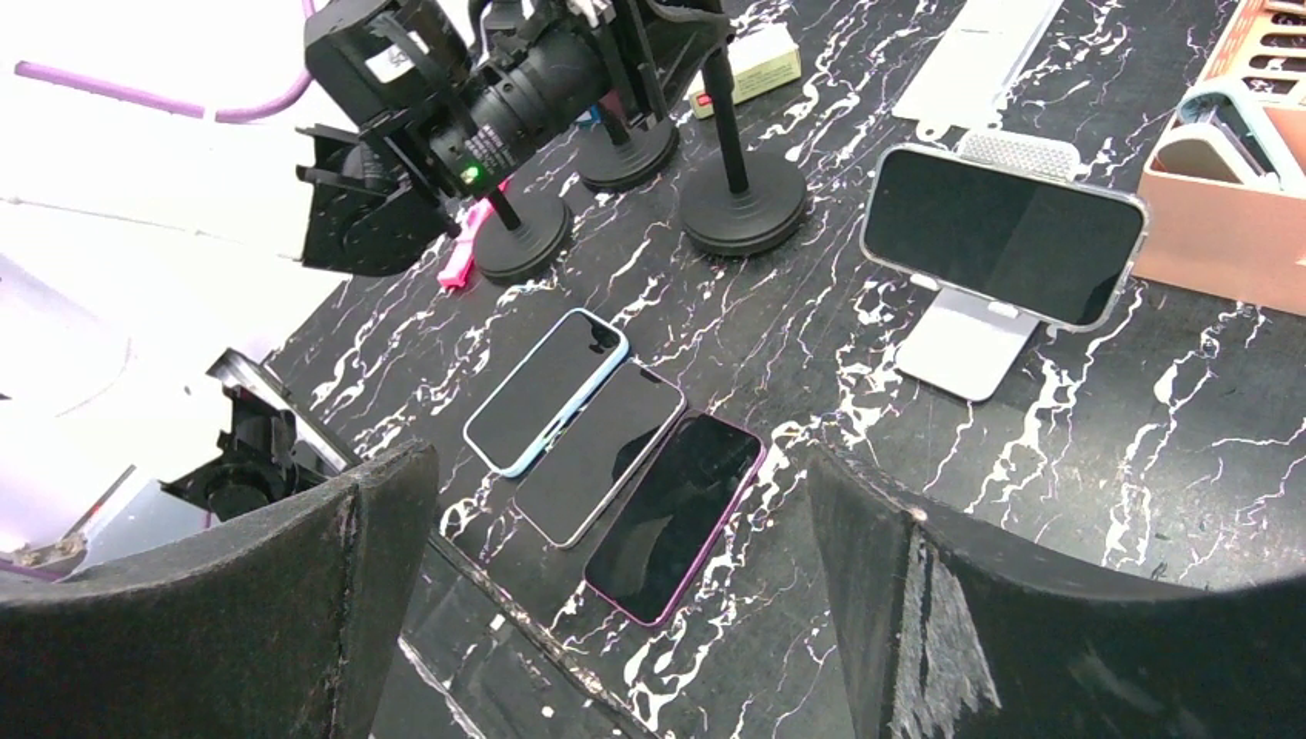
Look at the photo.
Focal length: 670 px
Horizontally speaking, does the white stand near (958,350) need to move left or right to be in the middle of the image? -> Left
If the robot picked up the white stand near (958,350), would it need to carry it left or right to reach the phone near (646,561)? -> Left
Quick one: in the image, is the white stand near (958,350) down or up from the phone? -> Up
